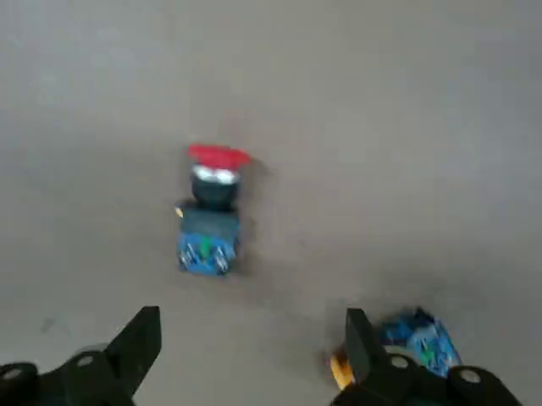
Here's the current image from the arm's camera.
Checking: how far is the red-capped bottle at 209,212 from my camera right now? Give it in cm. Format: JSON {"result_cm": 20.4}
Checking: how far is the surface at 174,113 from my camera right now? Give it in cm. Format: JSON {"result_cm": 20.9}
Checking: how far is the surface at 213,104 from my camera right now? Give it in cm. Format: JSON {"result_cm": 20.7}
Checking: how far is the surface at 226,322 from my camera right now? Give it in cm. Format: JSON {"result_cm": 23.1}
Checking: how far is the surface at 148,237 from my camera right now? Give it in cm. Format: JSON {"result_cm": 22.2}
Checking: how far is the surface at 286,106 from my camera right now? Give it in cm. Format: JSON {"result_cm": 20.7}
